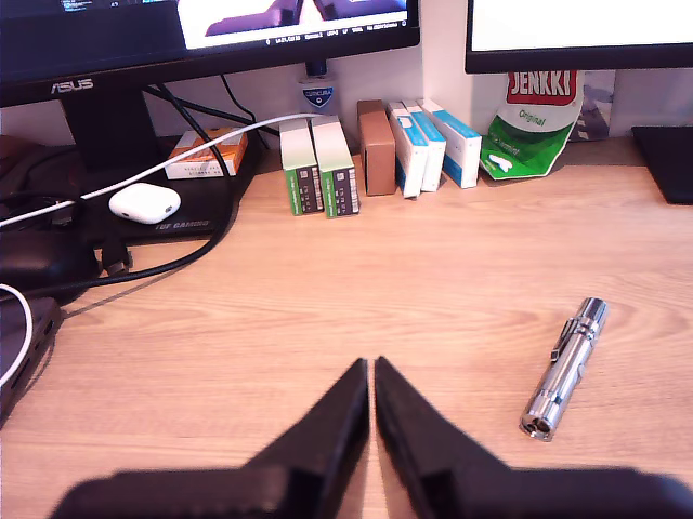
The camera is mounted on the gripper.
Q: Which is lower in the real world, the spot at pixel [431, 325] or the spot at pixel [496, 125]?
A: the spot at pixel [431, 325]
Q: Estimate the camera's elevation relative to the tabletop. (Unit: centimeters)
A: 22.1 centimeters
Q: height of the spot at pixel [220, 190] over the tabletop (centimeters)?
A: 1.8 centimeters
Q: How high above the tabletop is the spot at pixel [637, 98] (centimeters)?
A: 4.1 centimeters
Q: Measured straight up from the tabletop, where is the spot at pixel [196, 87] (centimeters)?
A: 8.8 centimeters
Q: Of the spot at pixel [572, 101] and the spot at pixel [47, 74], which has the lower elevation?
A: the spot at pixel [572, 101]
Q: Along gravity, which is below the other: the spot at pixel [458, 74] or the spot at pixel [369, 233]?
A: the spot at pixel [369, 233]
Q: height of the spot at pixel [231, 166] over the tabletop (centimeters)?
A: 3.3 centimeters
